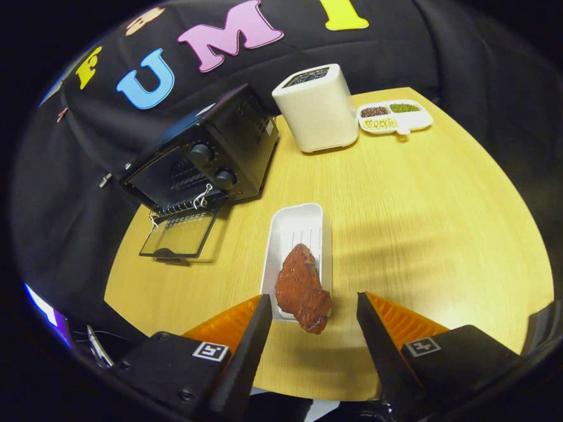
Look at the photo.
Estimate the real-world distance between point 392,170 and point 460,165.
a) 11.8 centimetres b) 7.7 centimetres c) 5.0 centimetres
a
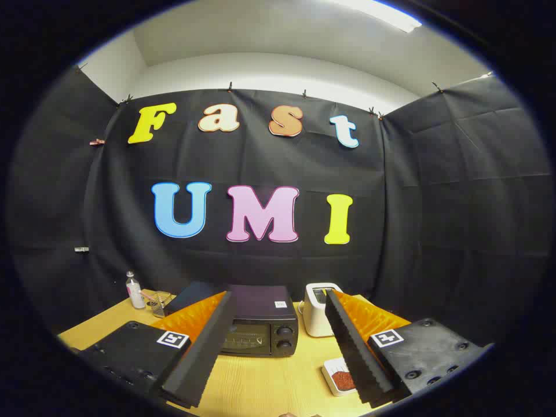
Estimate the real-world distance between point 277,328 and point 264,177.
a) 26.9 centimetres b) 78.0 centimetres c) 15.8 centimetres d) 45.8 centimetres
b
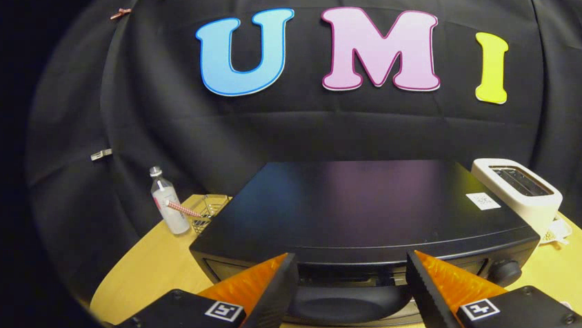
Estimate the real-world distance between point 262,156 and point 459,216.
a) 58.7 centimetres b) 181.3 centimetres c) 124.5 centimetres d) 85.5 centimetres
a
